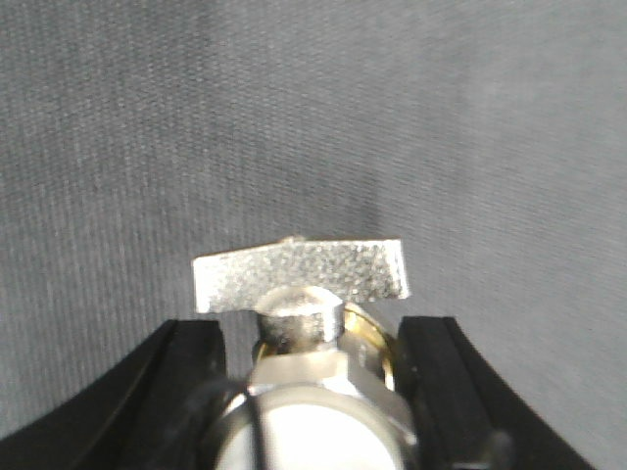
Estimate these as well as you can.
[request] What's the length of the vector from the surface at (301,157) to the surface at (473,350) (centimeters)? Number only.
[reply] 7.6
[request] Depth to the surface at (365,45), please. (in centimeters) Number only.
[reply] 14.1
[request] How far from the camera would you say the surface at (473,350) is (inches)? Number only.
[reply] 3.7
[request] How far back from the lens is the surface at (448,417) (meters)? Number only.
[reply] 0.076
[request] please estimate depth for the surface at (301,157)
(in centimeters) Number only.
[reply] 14.8
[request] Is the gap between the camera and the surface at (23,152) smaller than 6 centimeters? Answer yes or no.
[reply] No
